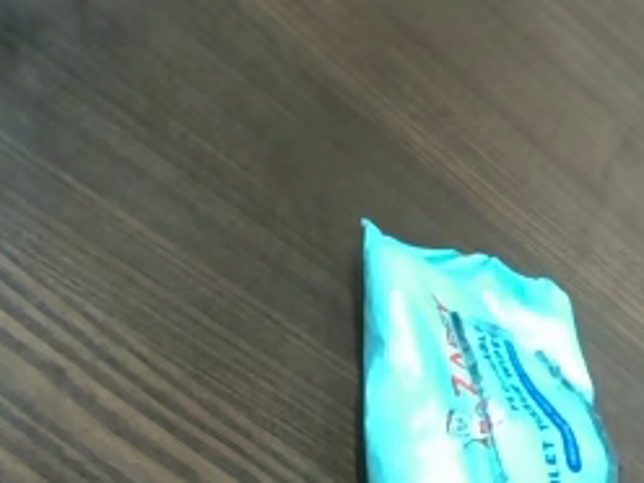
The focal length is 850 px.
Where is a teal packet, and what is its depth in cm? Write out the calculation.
Position in the image: (494, 466)
Edges: (367, 454), (600, 428)
Size in the image = sqrt((600 - 367)^2 + (454 - 428)^2) = 234 px
Actual size: about 6.2 cm
Depth = focal length * actual size / size in the image = 850 * 6.2 / 234 = 22.5 cm
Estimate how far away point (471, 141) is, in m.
0.315
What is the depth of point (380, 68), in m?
0.305
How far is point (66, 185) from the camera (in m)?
0.218
